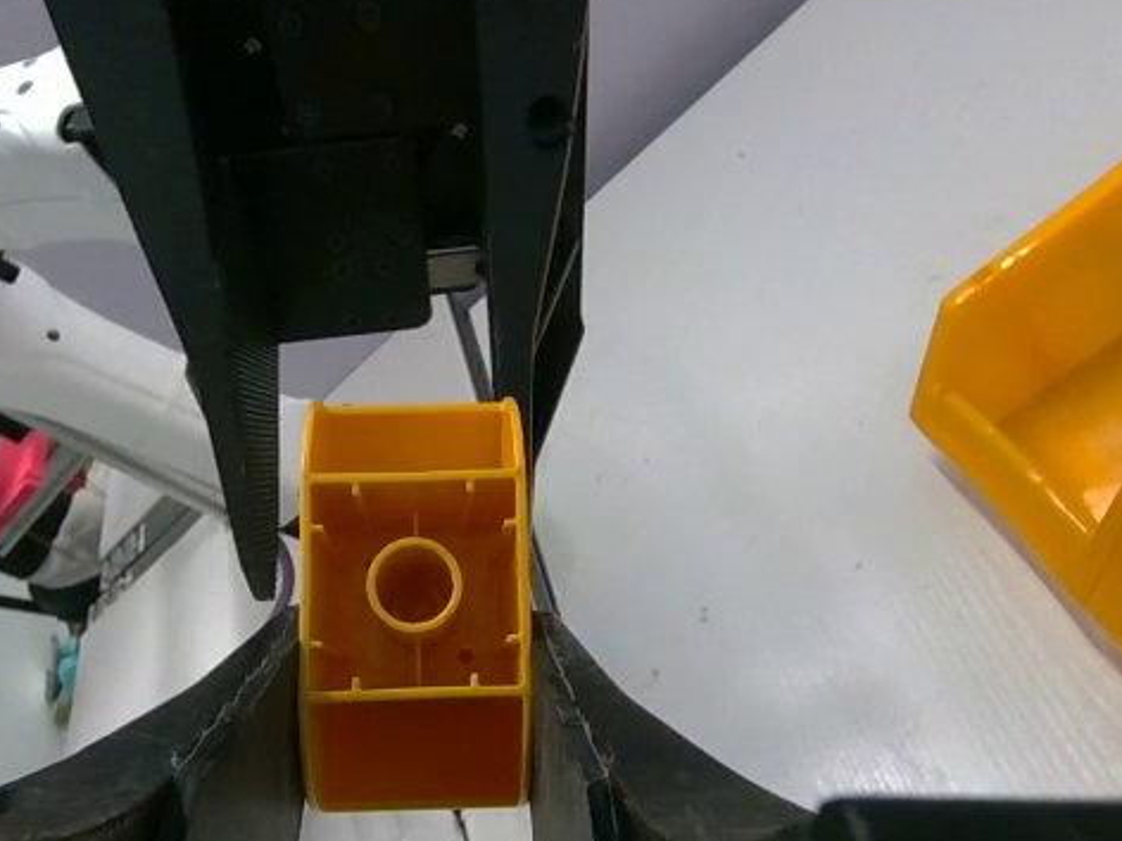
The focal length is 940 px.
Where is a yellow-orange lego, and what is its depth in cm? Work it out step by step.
Pixel: (414, 490)
Endpoints: (412, 408), (417, 807)
Size in pixels = √((417 - 412)² + (807 - 408)²) = 399 px
Physical size ≈ 6.0 cm
Depth = focal length · physical size / size in pixels = 940 · 6.0 / 399 = 14.1 cm
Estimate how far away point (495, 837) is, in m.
0.53
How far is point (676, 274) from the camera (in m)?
0.63
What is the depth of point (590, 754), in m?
0.09
